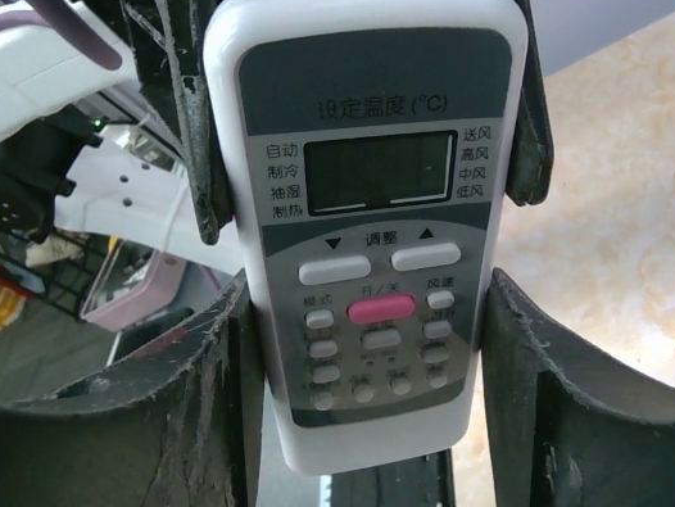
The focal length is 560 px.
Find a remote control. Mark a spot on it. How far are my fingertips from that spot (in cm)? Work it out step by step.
Where the fingertips would meet: at (380, 279), depth ≈ 14.9 cm
Remote control: at (366, 67), depth ≈ 8.8 cm
Forward = object depth - fingertip depth = 8.8 - 14.9 = -6.1 cm
Right of the fingertips ≈ -0.1 cm
Down from the fingertips ≈ -4.2 cm
Total distance = √(forward² + right² + down²) = √((-6.1)² + (-0.1)² + (-4.2)²) = 7.4 cm
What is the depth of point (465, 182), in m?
0.104
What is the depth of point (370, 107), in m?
0.092
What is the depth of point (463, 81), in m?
0.093
